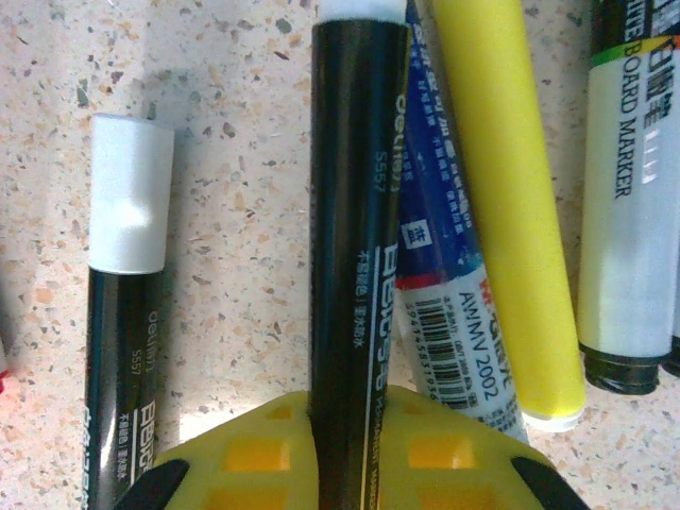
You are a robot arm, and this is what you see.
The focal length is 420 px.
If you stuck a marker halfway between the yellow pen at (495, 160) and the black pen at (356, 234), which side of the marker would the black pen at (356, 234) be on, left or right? Left.
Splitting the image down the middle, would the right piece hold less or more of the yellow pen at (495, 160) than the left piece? More.
